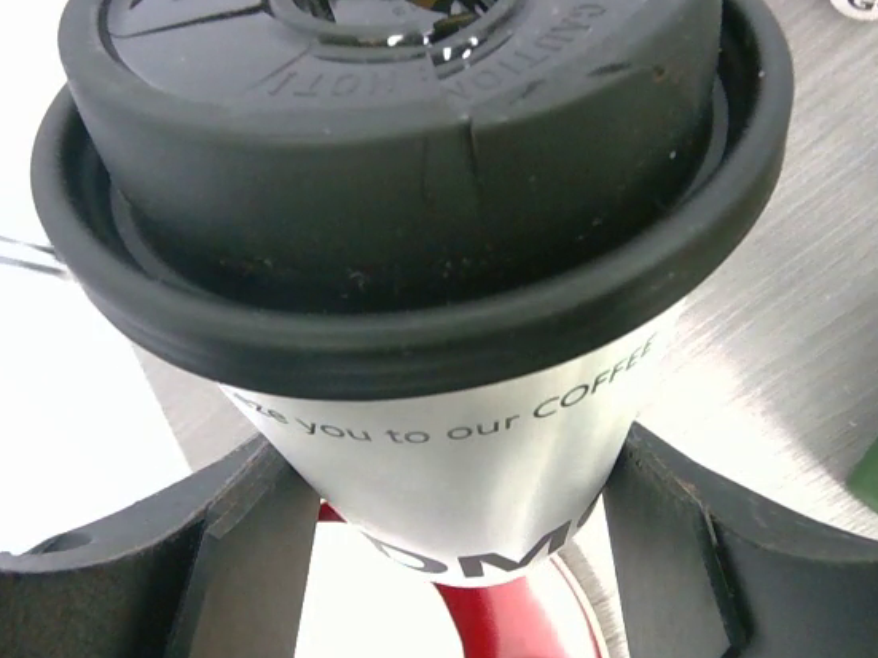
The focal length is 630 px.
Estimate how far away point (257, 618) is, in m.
0.097
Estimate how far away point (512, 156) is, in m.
0.051
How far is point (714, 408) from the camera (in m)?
0.436
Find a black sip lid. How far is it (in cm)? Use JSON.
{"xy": [327, 177], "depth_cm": 5.1}
